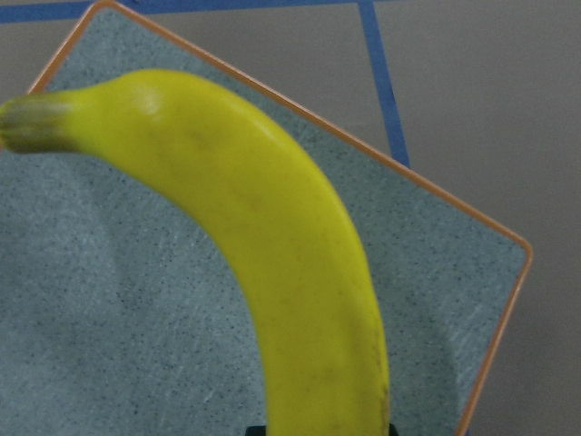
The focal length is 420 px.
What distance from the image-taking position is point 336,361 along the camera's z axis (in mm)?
115

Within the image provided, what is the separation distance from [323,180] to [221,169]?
0.097 ft

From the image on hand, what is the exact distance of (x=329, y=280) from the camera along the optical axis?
114 millimetres

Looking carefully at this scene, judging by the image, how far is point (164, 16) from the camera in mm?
234

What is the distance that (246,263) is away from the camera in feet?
0.40

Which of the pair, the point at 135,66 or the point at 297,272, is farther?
the point at 135,66

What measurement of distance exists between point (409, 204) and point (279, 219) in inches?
3.40

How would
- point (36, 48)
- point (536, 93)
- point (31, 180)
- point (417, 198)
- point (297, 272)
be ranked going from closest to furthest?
1. point (297, 272)
2. point (31, 180)
3. point (417, 198)
4. point (36, 48)
5. point (536, 93)

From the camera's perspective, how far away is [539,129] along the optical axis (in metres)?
0.27

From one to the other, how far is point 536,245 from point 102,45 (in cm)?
25.3

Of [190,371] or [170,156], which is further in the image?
[190,371]

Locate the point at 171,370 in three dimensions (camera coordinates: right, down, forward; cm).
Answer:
(-4.8, 6.0, 16.8)

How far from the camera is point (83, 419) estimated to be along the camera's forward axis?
15.8 centimetres

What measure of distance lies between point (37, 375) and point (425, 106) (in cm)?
23.7

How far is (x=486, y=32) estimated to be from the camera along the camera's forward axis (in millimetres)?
269

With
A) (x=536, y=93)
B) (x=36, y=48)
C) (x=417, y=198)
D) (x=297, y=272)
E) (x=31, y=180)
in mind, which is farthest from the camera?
(x=536, y=93)

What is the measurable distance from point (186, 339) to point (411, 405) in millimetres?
96

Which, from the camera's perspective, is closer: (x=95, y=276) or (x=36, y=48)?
(x=95, y=276)

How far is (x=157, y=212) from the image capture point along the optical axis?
170 mm

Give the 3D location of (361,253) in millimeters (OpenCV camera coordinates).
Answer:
(21, 10, 122)

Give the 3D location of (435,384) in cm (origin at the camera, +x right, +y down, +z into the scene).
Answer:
(6.0, 6.8, 17.4)

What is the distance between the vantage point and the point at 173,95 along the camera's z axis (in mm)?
120

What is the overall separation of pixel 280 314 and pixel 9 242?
0.357 feet
